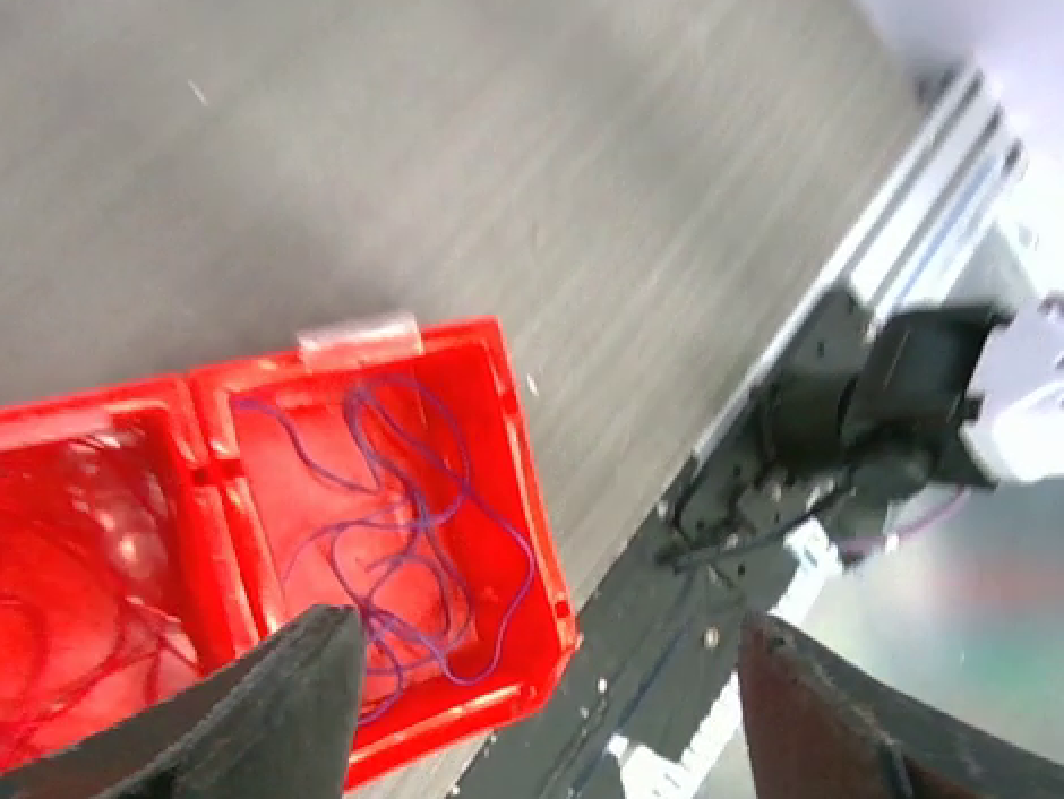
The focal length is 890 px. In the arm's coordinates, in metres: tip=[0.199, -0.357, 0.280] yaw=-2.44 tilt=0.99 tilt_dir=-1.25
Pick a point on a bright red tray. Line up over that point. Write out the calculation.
Bright red tray: at (55, 560)
Going straight down, the gripper lands at: (285, 574)
Gap right in the image: about -0.071 m
Gap up in the image: about 0.004 m
Image right, in the arm's axes = (cos(yaw), sin(yaw)) = (cos(-2.44), sin(-2.44)) = (-0.764, -0.645)
Image up, in the arm's axes = (-sin(yaw), cos(yaw)) = (0.645, -0.764)
Move = gap right * image right + gap up * image up = -0.071 * (-0.764, -0.645) + 0.004 * (0.645, -0.764) = (0.057, 0.043) m
Target = tip + move = (0.199, -0.357) + (0.057, 0.043) = (0.256, -0.314) m
Distance to move = sqrt(0.057^2 + 0.043^2) = 0.071 m
Already lined up (within 0.02 m)? 0.071 >= 0.02, so no
